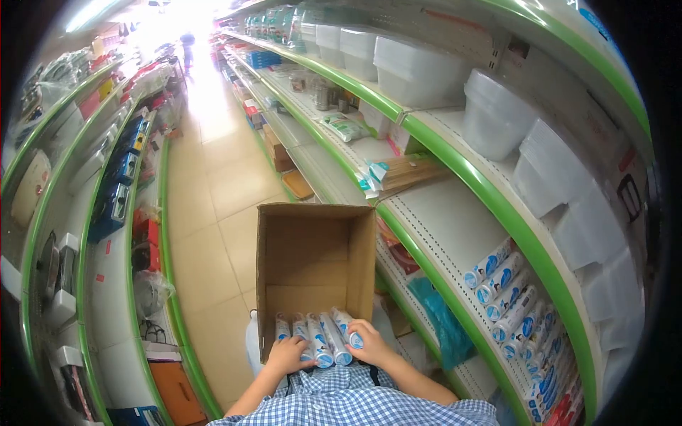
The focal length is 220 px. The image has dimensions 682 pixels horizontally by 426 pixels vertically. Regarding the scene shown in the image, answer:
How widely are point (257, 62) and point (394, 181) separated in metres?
1.418

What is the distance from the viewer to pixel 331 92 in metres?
0.875

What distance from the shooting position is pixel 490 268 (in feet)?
1.399

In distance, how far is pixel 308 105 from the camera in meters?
0.906

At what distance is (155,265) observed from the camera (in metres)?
0.996

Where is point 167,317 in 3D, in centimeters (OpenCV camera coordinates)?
(-91.8, 56.7, 89.2)

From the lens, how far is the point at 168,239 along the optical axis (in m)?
1.298

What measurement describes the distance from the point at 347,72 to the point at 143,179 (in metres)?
1.929

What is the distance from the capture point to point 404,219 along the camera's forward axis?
1.824 feet

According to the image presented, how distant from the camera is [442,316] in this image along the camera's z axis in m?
0.591

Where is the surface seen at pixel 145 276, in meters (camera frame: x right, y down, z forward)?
(-1.059, 0.337, 0.887)

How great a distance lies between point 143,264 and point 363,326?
133.1 cm

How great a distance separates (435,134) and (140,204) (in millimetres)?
1883

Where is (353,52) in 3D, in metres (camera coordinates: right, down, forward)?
(0.058, -0.392, 0.406)

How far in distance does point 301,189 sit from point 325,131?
657 mm

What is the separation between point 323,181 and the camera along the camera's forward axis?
0.997 m

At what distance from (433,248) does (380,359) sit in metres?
0.299

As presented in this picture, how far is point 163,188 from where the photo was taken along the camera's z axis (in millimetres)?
1481
